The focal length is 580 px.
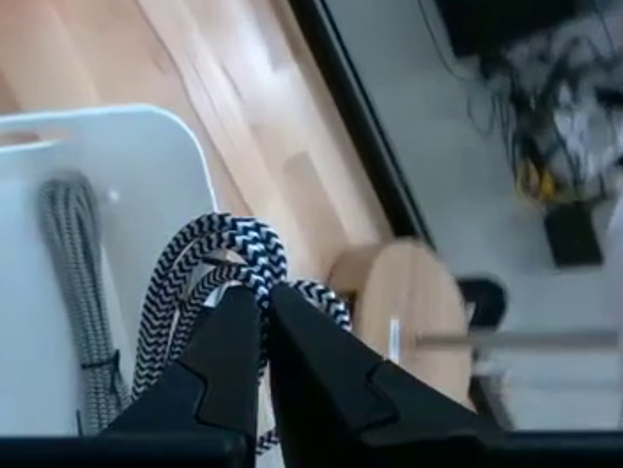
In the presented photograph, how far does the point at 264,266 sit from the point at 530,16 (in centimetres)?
266.0

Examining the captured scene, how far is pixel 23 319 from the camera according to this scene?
0.758 ft

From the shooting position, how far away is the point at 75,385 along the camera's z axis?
24.2cm

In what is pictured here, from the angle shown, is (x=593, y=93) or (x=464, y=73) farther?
(x=593, y=93)

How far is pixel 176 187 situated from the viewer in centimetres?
23.0

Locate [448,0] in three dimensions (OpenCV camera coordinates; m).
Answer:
(0.578, -0.999, 2.567)

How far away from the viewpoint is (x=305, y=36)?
0.42 metres

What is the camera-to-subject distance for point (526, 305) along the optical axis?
280.9cm

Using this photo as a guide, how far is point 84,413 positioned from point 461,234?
7.684ft

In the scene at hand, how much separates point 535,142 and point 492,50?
71.3cm

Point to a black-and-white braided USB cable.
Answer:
(222, 256)

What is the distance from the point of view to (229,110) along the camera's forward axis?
352mm

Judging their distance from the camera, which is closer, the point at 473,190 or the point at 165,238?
the point at 165,238

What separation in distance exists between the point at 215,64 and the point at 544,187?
3.07 metres

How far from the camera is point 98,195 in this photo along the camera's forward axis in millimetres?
256

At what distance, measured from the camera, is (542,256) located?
10.001ft

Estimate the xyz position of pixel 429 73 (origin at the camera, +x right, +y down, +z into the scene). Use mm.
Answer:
(479, -667, 2487)

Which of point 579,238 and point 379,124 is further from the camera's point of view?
point 579,238
